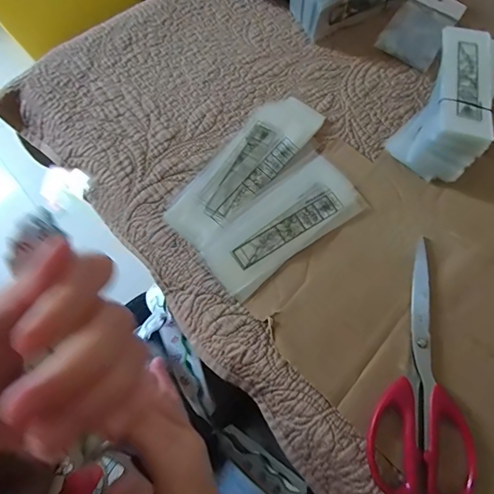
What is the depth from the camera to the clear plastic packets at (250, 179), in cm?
38.4
